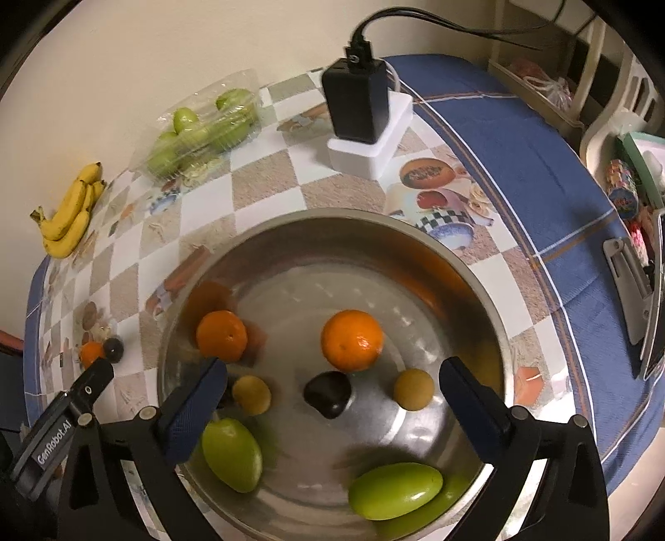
[request] Find the distance between pixel (x=418, y=389) and the camera. Report lengths in centimetres. No need to be exact.
[reply] 13 cm
[request] How far does the camera sit from pixel (x=130, y=316)? Report lengths in centimetres. No need to be exact.
[reply] 21 cm
[request] Depth to pixel (x=455, y=281), please. Report lengths in centimetres. No need to be exact.
[reply] 14 cm
[request] Nearer to camera: pixel (x=503, y=306), or pixel (x=234, y=479)?
[reply] pixel (x=234, y=479)
[request] Please report the distance between the lens and pixel (x=506, y=141). Report lengths in centimetres. No need to be exact.
[reply] 20 cm
[request] I want to know how far pixel (x=427, y=102) is from the camera. Report lengths in centimetres. No need to be exact.
[reply] 24 cm
